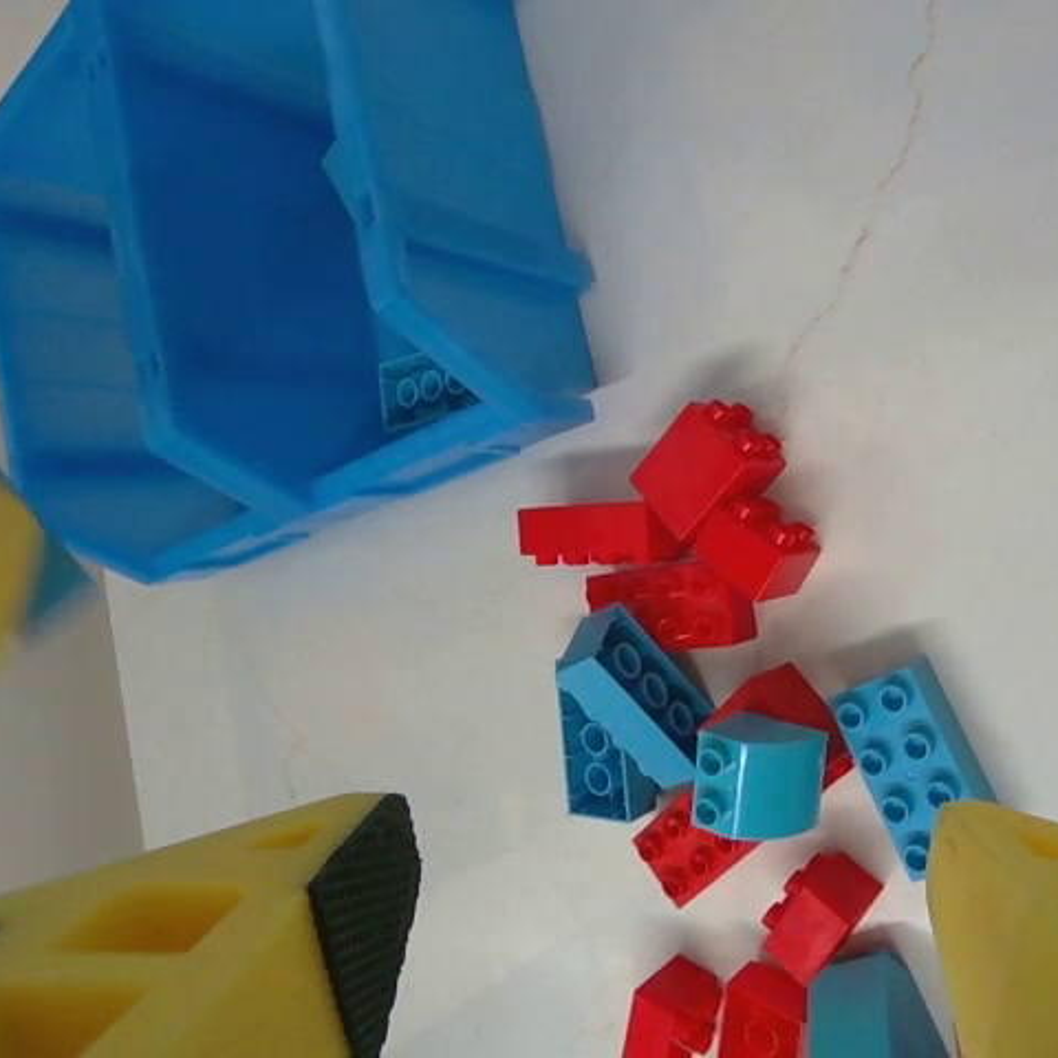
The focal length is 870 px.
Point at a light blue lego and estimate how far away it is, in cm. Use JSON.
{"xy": [904, 732], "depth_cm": 27.5}
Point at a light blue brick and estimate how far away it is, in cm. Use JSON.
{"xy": [624, 682], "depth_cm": 31.1}
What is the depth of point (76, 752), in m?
0.663
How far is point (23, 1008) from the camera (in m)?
0.058
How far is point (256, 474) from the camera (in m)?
0.372
